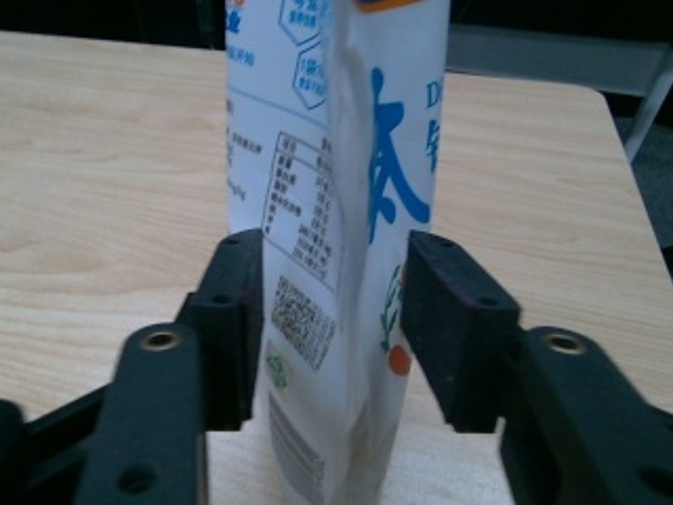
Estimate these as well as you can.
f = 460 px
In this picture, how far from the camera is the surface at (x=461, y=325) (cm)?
7.8
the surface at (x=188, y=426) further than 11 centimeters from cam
no
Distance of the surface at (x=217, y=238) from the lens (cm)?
24.9
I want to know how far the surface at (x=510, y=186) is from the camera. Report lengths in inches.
11.6
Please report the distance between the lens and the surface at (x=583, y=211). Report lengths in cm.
27.6
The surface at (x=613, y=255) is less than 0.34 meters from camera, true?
yes
